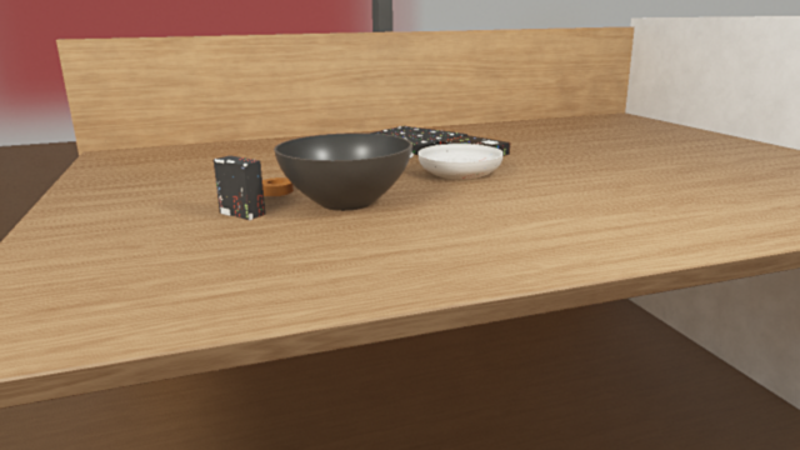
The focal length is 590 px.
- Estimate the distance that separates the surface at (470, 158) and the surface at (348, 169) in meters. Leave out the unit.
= 0.440
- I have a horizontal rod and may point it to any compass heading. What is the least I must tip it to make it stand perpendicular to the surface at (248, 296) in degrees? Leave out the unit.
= 90
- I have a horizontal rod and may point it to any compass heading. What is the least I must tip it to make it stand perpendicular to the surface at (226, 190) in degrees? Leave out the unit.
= 0
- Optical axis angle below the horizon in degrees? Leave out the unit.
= 19
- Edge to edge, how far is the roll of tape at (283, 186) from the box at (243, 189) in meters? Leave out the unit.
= 0.078
